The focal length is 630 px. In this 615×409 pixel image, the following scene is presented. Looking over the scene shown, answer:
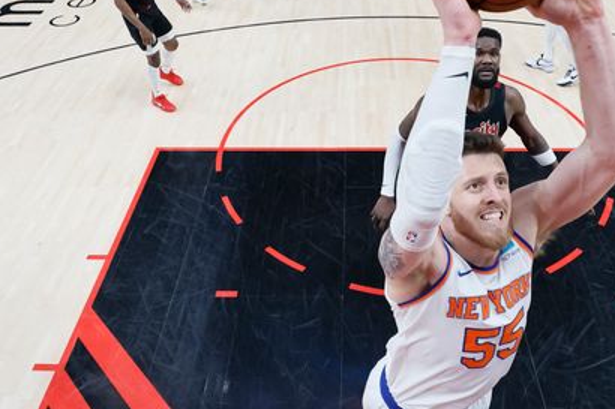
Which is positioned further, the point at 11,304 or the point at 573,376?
the point at 11,304

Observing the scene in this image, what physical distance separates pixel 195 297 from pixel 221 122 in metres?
2.26

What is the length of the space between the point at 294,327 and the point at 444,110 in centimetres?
287

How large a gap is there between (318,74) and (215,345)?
3.65 meters

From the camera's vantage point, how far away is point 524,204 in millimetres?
2130

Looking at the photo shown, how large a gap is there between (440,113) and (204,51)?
20.9ft

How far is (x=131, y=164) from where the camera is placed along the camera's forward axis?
5.63 metres

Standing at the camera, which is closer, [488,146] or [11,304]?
[488,146]

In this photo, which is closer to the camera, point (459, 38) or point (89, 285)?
point (459, 38)

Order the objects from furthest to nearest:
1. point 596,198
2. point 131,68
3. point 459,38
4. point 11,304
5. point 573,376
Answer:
point 131,68 → point 11,304 → point 573,376 → point 596,198 → point 459,38

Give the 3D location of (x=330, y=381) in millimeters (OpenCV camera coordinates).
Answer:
(146, 1020, 3706)

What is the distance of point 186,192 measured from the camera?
523 cm

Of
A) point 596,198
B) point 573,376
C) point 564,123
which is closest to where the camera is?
point 596,198

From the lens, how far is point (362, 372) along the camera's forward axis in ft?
12.2

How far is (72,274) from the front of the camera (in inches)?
181

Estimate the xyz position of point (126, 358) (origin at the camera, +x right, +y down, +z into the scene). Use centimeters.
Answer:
(-106, 92, 398)

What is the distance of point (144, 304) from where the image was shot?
169 inches

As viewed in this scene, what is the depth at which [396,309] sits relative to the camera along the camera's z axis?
6.58ft

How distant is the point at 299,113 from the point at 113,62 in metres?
2.45

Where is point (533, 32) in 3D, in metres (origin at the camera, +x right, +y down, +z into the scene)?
(2.73, -2.09, 7.33)

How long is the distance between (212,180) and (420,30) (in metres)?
3.60

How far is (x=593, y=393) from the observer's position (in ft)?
11.4

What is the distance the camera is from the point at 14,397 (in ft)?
12.6
